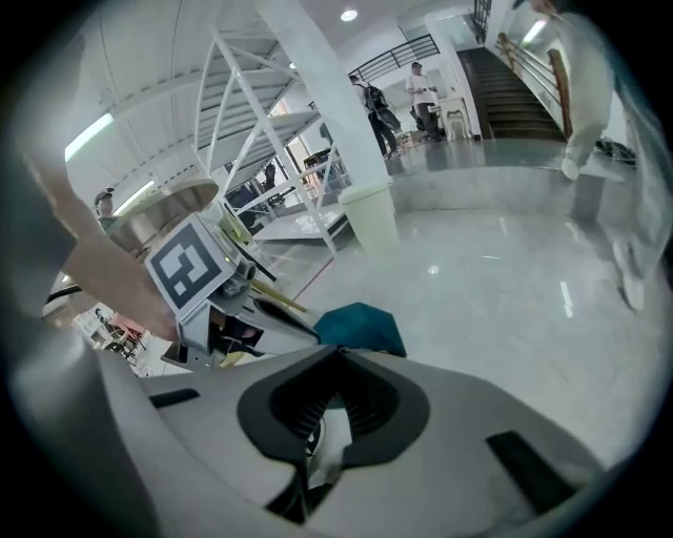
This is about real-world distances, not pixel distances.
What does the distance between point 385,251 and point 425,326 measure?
54.7cm

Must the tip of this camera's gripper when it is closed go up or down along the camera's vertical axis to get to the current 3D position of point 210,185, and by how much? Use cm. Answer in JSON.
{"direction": "up", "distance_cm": 30.0}

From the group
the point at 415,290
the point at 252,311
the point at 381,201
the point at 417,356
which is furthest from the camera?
the point at 381,201

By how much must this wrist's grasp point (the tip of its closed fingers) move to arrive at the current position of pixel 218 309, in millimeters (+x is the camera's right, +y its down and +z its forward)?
(-90, -15, 2)

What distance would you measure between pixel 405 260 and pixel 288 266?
1.010 meters

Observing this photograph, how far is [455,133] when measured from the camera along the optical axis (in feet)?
6.745

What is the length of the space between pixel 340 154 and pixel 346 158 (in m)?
0.062

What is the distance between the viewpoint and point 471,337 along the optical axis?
40.7cm

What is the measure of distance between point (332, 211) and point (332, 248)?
1.465 feet

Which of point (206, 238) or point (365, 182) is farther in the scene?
point (365, 182)

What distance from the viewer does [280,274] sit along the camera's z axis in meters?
1.363

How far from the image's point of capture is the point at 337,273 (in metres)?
1.017

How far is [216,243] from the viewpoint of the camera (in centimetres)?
11.3

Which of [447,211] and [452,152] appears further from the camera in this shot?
[452,152]

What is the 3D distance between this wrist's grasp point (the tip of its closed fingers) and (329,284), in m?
0.863

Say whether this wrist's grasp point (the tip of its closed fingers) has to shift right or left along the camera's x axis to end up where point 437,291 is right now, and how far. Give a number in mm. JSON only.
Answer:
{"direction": "right", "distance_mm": 436}

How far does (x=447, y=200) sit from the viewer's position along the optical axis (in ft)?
3.224

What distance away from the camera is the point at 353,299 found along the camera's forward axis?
78.5 centimetres

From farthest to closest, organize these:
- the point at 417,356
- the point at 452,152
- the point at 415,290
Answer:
1. the point at 452,152
2. the point at 415,290
3. the point at 417,356

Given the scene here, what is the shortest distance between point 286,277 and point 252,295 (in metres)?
1.136

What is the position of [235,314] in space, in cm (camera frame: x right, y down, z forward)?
(-9.0, 4.5, 12.2)

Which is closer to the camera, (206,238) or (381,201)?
(206,238)

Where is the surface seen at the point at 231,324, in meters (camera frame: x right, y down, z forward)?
(-0.102, 0.059, 0.132)

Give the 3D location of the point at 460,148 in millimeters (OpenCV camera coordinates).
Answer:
(1392, -1303, 1288)

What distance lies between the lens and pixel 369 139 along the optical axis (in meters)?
1.007

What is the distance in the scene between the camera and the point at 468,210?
2.975ft

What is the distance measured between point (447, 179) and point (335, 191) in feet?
3.626
